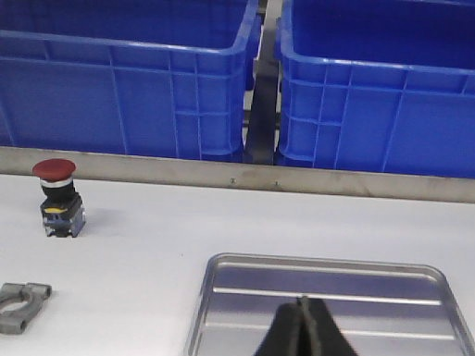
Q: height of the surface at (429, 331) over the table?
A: 0.00 meters.
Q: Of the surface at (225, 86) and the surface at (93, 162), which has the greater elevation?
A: The surface at (225, 86).
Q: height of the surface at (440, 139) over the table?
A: 0.09 meters.
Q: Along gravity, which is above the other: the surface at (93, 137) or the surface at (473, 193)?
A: The surface at (93, 137).
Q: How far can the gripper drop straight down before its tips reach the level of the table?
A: 0.20 meters.
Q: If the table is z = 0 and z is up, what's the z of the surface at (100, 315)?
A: 0.00 meters.
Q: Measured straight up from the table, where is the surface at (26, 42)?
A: 0.17 meters.
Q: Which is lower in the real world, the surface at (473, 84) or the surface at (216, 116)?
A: The surface at (216, 116).
